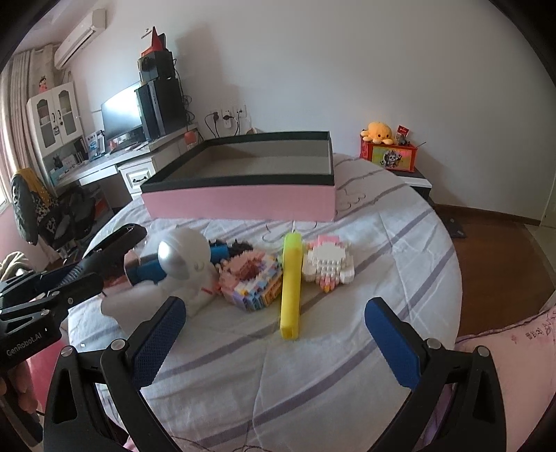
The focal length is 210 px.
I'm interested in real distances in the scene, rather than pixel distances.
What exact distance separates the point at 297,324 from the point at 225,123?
1.444 metres

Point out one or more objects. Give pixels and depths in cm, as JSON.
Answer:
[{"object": "brick models", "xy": [254, 278], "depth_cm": 17.0}, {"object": "bedsheet", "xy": [382, 250], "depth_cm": 19.7}, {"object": "yellow highlighter", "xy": [291, 285], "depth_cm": 15.6}]

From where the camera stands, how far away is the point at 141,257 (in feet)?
0.680

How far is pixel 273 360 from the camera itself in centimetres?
12.9

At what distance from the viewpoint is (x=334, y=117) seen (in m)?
1.148

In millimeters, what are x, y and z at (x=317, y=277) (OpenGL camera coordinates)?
(35, -32, -170)

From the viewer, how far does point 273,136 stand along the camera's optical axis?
416 mm

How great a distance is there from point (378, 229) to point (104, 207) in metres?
2.607

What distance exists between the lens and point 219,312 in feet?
0.544

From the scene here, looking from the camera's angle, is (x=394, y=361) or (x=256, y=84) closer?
(x=394, y=361)

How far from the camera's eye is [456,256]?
17.6cm

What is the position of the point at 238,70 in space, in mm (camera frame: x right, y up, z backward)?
(-220, 1052, -1029)

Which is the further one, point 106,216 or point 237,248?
point 106,216

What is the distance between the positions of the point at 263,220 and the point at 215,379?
0.620 feet

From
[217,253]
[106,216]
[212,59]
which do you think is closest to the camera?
[217,253]

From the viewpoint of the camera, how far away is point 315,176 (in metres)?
0.219

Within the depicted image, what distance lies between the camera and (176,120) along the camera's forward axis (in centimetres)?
110.7

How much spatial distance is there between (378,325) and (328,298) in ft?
0.246
